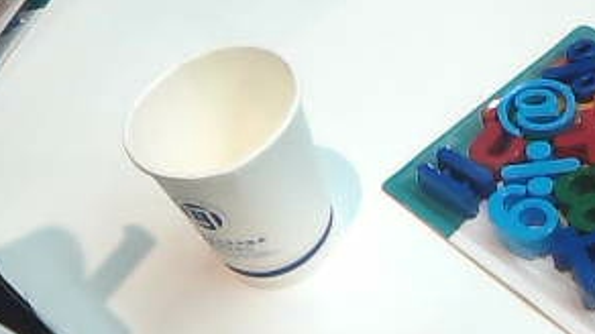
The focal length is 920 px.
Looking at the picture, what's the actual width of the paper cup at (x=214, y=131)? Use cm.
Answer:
6 centimetres
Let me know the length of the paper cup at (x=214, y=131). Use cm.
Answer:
10 centimetres
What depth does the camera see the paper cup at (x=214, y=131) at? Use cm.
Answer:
40 centimetres
